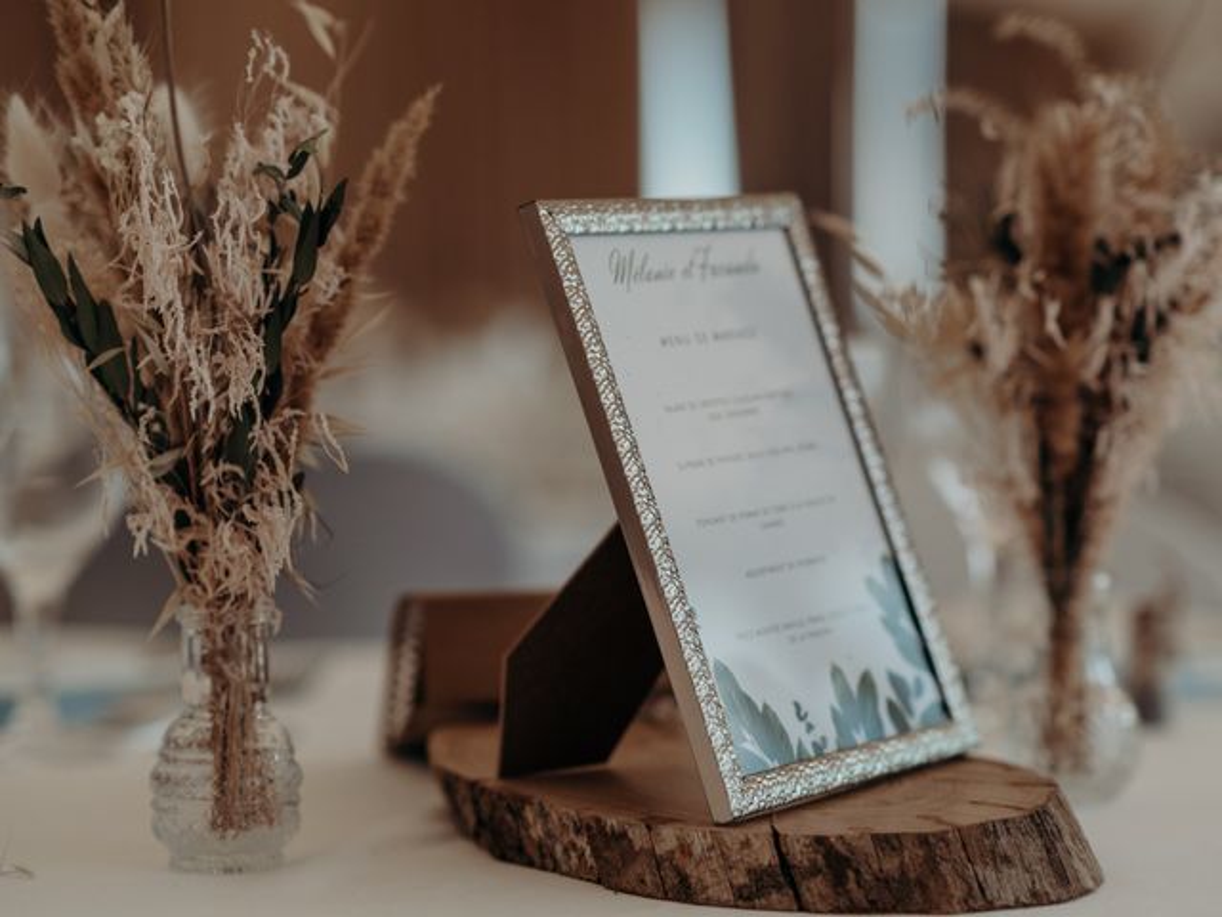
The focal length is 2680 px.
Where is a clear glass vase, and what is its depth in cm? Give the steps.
Position in the image: (243, 751)
Edge pixels: (224, 633), (226, 872)
Size in the image = sqrt((226 - 224)^2 + (872 - 633)^2) = 239 px
Actual size ≈ 7.6 cm
Depth = focal length * actual size / size in the image = 2680 * 7.6 / 239 = 85.2 cm
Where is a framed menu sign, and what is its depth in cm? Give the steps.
Position in the image: (747, 493)
Edge pixels: (644, 201), (856, 780)
Size in the image = sqrt((856 - 644)^2 + (780 - 201)^2) = 617 px
Actual size ≈ 20.6 cm
Depth = focal length * actual size / size in the image = 2680 * 20.6 / 617 = 89.5 cm
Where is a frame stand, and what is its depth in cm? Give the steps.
Position in the image: (579, 669)
Edge pixels: (533, 772), (623, 535)
Size in the image = sqrt((623 - 533)^2 + (772 - 535)^2) = 254 px
Actual size ≈ 8.6 cm
Depth = focal length * actual size / size in the image = 2680 * 8.6 / 254 = 90.7 cm
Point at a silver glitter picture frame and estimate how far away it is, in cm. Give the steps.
Position in the image: (653, 528)
Edge pixels: (619, 201), (831, 791)
Size in the image = sqrt((831 - 619)^2 + (791 - 201)^2) = 627 px
Actual size ≈ 20.1 cm
Depth = focal length * actual size / size in the image = 2680 * 20.1 / 627 = 85.9 cm
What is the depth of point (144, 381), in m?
0.84
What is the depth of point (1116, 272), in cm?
96.6
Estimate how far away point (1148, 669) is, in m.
1.17
